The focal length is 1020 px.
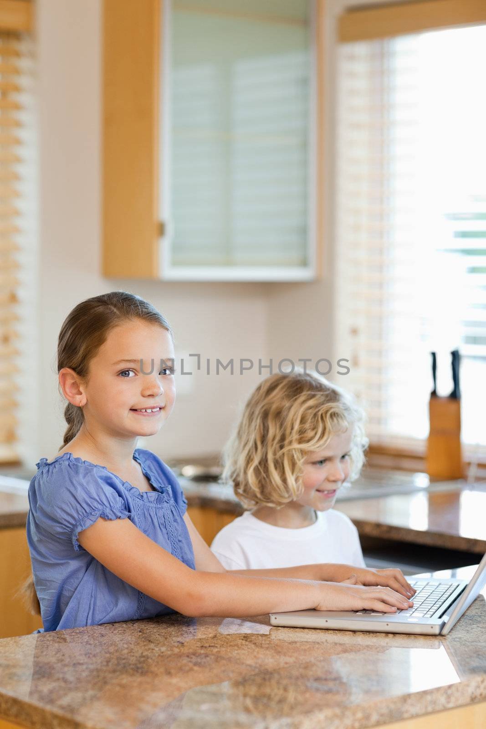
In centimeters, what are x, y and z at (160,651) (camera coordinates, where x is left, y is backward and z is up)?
(10, -128, -36)

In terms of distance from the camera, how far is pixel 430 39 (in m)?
3.12

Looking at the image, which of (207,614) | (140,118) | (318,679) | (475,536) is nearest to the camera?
(318,679)

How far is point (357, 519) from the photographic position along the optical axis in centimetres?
236

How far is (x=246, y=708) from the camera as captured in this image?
1.06 metres

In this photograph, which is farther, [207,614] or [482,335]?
[482,335]

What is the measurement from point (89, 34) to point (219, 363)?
1.16 metres

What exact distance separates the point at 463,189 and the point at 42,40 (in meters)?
1.35

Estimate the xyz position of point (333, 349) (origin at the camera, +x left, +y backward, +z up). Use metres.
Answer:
(-0.30, -3.37, 0.05)

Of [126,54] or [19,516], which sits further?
[126,54]

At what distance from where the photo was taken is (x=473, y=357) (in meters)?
3.08

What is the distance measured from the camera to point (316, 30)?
323 centimetres

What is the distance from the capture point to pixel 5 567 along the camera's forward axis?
242cm

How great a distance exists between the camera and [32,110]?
122 inches

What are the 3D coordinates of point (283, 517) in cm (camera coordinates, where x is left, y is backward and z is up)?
(-8, -196, -29)

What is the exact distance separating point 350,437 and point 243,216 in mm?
1419

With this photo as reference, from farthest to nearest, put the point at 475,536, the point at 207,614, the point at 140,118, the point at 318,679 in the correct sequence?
the point at 140,118 > the point at 475,536 > the point at 207,614 > the point at 318,679

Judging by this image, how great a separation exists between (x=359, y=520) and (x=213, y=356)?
1274mm

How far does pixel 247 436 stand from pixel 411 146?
160cm

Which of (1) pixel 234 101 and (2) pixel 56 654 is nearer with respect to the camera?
(2) pixel 56 654

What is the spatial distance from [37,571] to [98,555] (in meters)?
0.16

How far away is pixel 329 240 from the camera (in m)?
3.36

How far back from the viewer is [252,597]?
1.43m
